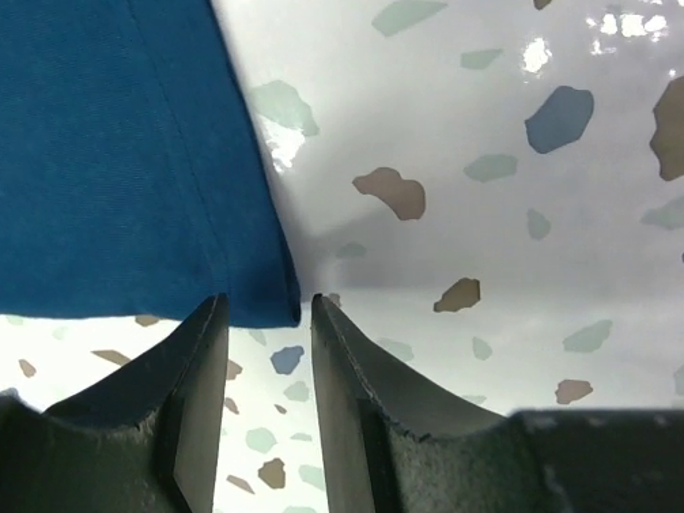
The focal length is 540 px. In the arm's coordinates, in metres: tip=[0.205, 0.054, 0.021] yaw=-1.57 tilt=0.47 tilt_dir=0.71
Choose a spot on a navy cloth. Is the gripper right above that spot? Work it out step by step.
Navy cloth: pixel (42, 151)
Where the gripper would land: (281, 277)
Gap right in the image ≈ -0.077 m
Gap up in the image ≈ 0.031 m
Image right, in the arm's axes = (cos(yaw), sin(yaw)) = (cos(-1.57), sin(-1.57)) = (0.001, -1.000)
Image up, in the arm's axes = (-sin(yaw), cos(yaw)) = (1.000, 0.001)
Move = gap right × image right + gap up × image up = -0.077 × (0.001, -1.000) + 0.031 × (1.000, 0.001) = (0.031, 0.077) m
Goal = tip + move = (0.205, 0.054) + (0.031, 0.077) = (0.236, 0.131) m
Distance to move = √(0.031² + 0.077²) = 0.083 m
Lined up (within 0.02 m)? 0.083 ≥ 0.02, so no
